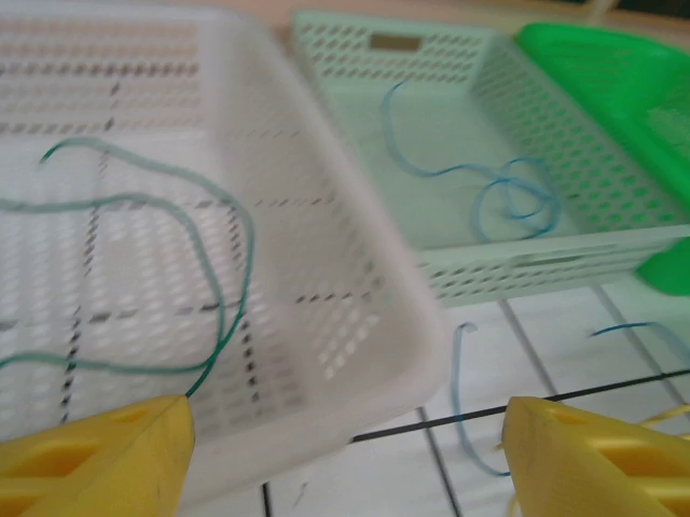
(1) How far is the white basket at (334, 352) displaced sideways from the gripper fingers? Answer in a sentence.
Solution: Taken left-right from the claw, the white basket at (334, 352) is located 0.007 meters left.
(2) How far must the end effector move forward until its tips are level with the white basket at (334, 352)? Answer in a sentence.
Solution: Depth-wise, along the approach, the white basket at (334, 352) lies in front of the fingers by 0.124 meters.
